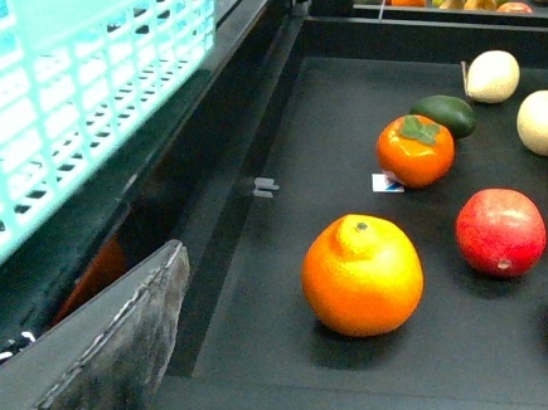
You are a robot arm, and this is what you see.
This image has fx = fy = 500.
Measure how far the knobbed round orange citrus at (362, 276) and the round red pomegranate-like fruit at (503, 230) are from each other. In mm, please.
149 mm.
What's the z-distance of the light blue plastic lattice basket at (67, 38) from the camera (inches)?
9.7 in.
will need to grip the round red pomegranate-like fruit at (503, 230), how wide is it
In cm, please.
8.5 cm.
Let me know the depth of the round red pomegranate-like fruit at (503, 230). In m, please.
0.458 m.
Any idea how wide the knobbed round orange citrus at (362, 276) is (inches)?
3.9 in.
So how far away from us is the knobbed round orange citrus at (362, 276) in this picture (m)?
0.391 m.
